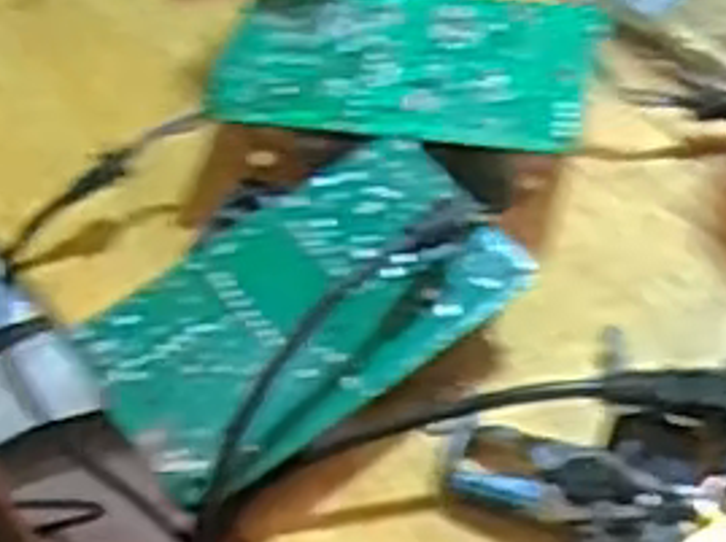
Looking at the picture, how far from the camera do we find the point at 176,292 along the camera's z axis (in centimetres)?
47.2

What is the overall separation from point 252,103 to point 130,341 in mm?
103

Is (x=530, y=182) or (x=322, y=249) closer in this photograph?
(x=322, y=249)

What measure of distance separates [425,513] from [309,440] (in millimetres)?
39

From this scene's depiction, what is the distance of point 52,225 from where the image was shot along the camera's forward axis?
0.54m

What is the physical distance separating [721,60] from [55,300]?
0.781ft

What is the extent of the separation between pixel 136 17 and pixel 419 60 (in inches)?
5.35

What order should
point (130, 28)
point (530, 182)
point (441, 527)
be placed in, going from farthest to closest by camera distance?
point (130, 28), point (530, 182), point (441, 527)

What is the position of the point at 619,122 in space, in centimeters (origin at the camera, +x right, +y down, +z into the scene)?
(8.8, -5.1, 54.8)

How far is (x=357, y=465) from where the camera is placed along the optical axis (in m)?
0.47

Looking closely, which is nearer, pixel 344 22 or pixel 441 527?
pixel 441 527

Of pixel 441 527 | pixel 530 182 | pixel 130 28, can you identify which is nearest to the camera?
pixel 441 527

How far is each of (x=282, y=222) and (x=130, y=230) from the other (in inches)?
2.96

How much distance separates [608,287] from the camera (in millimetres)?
500

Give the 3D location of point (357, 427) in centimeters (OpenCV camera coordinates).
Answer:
(-0.1, 4.6, 47.3)

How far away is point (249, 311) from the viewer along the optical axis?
0.47 meters

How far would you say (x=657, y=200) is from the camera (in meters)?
0.52

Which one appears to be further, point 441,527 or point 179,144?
point 179,144

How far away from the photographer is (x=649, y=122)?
546mm

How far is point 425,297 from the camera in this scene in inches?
18.71

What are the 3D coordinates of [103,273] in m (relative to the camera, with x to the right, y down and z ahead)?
(-0.084, 0.001, 0.531)

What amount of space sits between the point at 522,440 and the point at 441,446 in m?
0.02

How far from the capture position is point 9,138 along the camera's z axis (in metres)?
0.58
